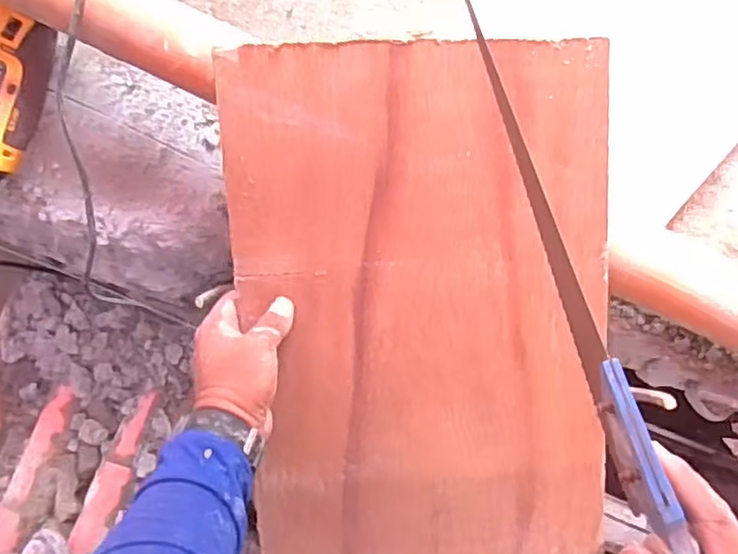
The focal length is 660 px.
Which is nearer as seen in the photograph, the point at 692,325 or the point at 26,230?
the point at 692,325

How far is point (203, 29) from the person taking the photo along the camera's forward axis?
70.7 cm

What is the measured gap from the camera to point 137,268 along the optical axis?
90.2 centimetres

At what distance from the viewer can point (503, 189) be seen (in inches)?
21.93

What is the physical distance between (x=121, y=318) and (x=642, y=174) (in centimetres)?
86.7

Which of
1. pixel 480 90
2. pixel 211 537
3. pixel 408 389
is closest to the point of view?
pixel 211 537

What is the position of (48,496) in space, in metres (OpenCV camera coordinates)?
(-0.511, 0.355, 1.149)

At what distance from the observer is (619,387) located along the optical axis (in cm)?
32.0

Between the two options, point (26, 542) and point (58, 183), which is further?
point (26, 542)

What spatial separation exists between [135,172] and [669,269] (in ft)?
2.119

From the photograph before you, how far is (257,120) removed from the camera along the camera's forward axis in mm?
554

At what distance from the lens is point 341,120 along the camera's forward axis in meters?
0.551

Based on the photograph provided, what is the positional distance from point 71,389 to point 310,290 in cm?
75.5

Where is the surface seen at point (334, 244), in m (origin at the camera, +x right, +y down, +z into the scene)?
(-0.028, -0.029, 0.571)

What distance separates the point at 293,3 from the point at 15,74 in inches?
13.26

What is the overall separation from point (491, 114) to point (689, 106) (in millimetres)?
317

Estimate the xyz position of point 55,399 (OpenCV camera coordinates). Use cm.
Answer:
(-51.1, 20.2, 117.0)

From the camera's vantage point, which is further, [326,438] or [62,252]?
[62,252]

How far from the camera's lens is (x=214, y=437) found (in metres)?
0.497

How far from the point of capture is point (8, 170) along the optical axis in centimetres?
84.8

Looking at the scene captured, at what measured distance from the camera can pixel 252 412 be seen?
0.529 metres

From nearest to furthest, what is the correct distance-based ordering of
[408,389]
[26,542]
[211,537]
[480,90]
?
1. [211,537]
2. [480,90]
3. [408,389]
4. [26,542]

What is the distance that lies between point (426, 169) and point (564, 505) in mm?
345
